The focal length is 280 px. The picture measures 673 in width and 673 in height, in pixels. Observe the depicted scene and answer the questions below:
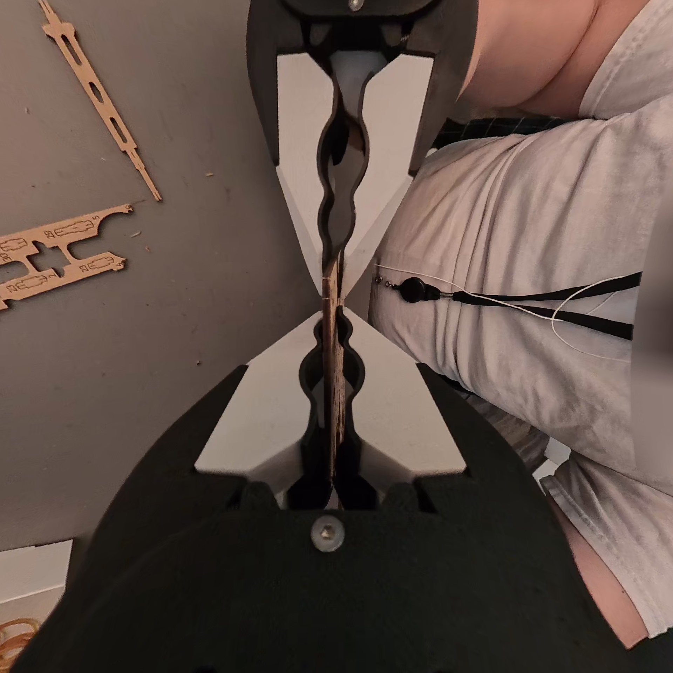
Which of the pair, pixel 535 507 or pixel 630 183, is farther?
pixel 630 183

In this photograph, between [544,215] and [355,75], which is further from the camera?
[544,215]

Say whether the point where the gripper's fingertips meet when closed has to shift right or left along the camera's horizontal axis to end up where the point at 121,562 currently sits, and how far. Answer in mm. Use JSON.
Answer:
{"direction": "left", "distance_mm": 38}

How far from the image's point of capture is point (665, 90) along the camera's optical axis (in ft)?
0.778

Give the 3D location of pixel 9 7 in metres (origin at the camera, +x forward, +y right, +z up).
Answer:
(0.119, -0.138, 0.139)

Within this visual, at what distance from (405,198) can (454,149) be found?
0.102 meters

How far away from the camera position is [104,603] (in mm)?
43

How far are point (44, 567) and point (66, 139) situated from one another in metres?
0.247

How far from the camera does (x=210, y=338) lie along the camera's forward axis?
0.684ft

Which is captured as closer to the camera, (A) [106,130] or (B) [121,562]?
(B) [121,562]

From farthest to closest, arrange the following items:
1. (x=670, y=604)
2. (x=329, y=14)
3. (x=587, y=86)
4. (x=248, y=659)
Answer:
(x=587, y=86), (x=670, y=604), (x=329, y=14), (x=248, y=659)

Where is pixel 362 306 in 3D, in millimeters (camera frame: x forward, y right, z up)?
(286, 27, 30)

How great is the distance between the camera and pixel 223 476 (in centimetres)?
6.3

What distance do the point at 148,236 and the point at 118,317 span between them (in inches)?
2.09

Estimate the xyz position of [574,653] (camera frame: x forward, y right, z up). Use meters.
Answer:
(0.038, 0.032, -0.043)

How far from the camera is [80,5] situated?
129mm

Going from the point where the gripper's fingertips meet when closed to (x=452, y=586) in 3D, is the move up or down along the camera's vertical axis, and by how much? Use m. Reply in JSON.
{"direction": "down", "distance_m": 0.053}

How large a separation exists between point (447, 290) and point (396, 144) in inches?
9.69

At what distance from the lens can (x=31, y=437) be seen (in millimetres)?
167

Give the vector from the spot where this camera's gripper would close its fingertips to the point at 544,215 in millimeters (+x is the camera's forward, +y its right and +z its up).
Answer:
(130, 208, 106)

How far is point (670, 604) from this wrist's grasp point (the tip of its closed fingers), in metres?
0.347

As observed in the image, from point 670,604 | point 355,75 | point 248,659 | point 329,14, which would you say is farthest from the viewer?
point 670,604

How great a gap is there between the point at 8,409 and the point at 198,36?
9.11 inches

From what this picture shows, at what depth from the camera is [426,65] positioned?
4.35 inches

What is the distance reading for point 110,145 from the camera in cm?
14.9

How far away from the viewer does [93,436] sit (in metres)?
0.185

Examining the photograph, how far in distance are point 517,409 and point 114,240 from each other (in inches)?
16.91
